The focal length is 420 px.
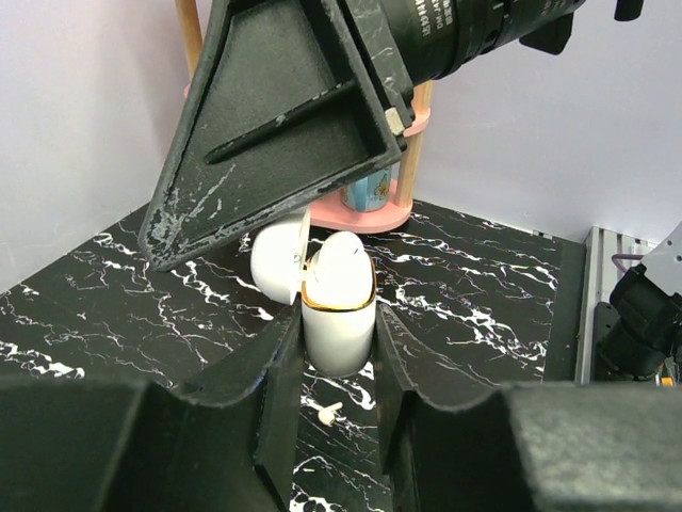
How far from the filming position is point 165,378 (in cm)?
49.0

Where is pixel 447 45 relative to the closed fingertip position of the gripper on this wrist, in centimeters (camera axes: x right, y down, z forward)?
(4.2, -10.2, 1.0)

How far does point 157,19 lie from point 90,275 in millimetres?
418

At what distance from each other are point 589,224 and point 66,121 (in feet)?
2.892

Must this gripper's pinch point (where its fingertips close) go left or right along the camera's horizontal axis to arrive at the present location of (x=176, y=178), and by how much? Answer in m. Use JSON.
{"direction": "left", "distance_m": 0.046}

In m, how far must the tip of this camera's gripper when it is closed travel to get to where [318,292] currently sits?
0.032

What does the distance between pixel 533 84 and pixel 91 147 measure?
27.87 inches

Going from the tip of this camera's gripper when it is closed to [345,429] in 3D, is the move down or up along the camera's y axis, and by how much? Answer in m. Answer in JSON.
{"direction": "down", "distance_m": 0.165}

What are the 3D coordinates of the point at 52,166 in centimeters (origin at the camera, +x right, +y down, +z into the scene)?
(-41.3, -13.3, 58.6)

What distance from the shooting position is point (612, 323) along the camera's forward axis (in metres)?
0.569

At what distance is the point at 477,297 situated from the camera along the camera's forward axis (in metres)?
0.613

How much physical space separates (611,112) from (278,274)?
2.418ft

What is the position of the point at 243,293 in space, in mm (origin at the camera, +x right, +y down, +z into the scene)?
(-143, 49, 600)

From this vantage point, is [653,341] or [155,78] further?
[155,78]

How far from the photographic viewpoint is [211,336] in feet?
1.768

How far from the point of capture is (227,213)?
0.124 metres

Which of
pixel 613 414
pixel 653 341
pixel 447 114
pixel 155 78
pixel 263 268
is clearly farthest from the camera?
pixel 447 114

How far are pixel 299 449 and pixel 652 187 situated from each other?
0.699 metres

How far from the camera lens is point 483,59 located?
682mm

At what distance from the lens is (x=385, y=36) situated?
0.135 metres

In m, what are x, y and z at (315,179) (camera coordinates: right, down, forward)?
(-0.008, -0.024, 0.126)

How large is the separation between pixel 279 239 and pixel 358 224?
1.885 ft

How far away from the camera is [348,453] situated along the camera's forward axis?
0.432 meters

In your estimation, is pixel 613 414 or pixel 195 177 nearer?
pixel 613 414

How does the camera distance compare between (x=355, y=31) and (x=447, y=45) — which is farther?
(x=447, y=45)

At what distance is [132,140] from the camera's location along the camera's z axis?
692 millimetres

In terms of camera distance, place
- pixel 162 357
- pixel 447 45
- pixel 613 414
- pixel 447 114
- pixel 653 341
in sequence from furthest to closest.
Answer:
pixel 447 114, pixel 162 357, pixel 653 341, pixel 447 45, pixel 613 414
